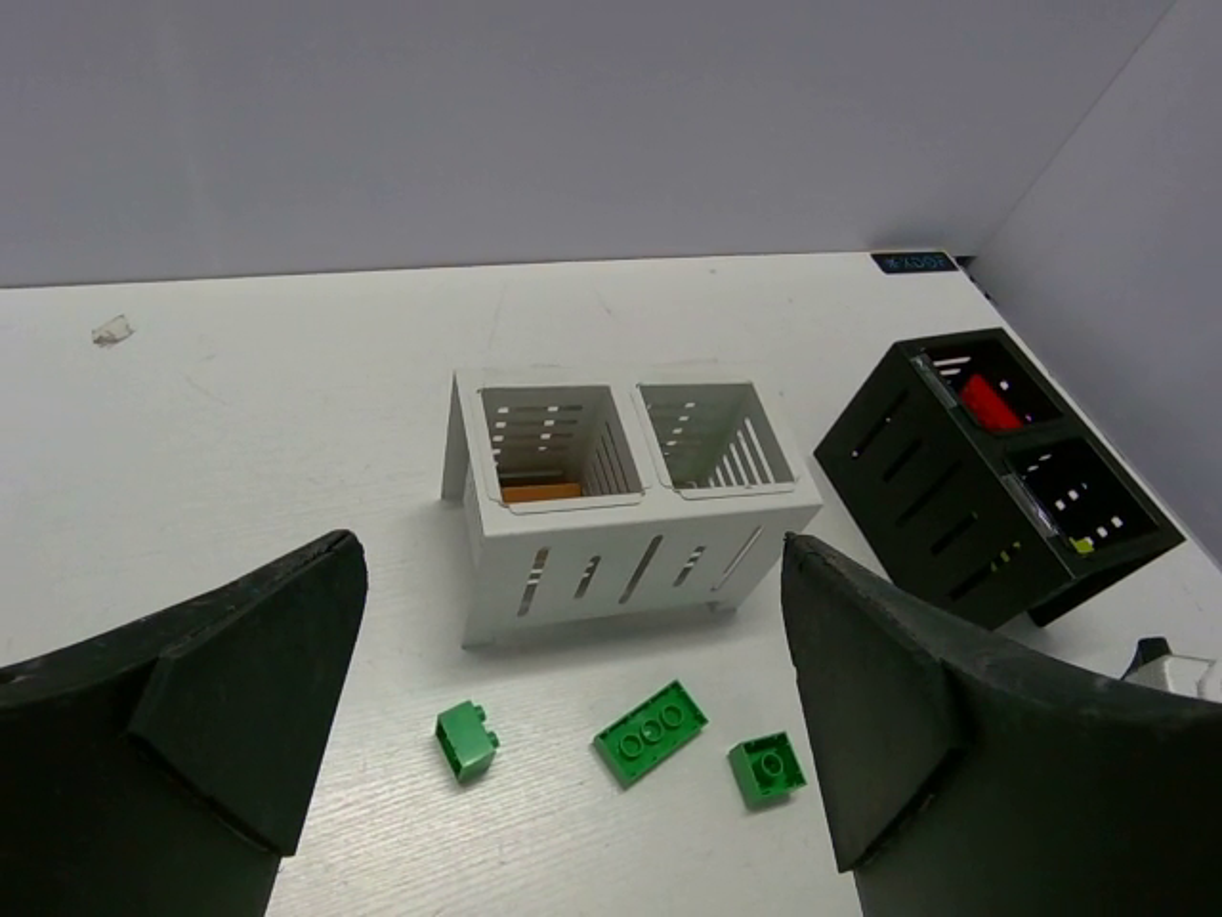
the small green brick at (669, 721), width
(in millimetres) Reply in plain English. The small green brick at (669, 721) is roughly 32 mm across.
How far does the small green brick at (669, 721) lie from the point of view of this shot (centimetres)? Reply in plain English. The small green brick at (669, 721) appears at a camera distance of 44.7 cm.
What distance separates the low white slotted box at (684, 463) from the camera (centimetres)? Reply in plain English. In camera coordinates, the low white slotted box at (684, 463) has a depth of 50.7 cm.
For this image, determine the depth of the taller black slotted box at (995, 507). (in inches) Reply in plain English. The taller black slotted box at (995, 507) has a depth from the camera of 18.1 in.
